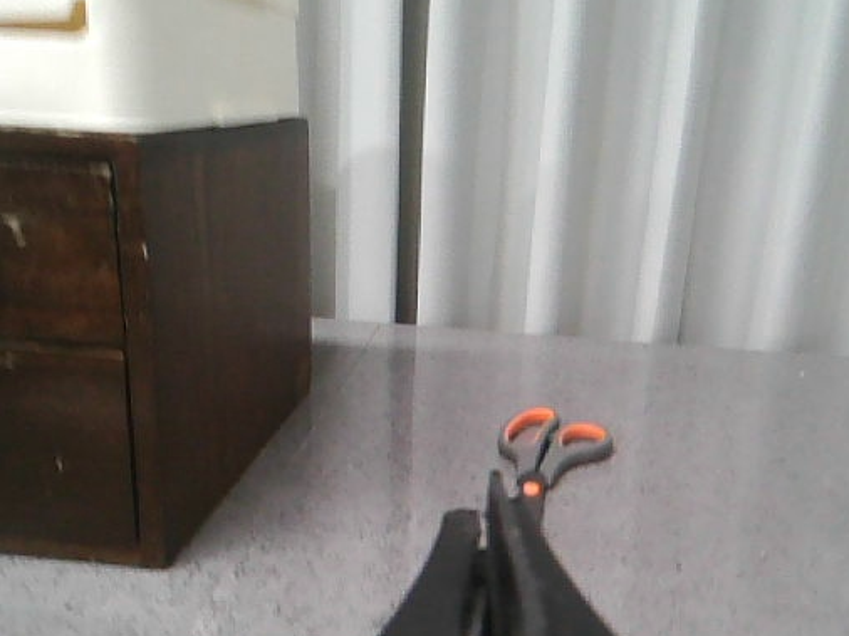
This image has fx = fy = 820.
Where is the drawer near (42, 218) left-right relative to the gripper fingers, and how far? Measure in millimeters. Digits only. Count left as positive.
191
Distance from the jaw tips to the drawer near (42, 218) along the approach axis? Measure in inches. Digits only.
10.0
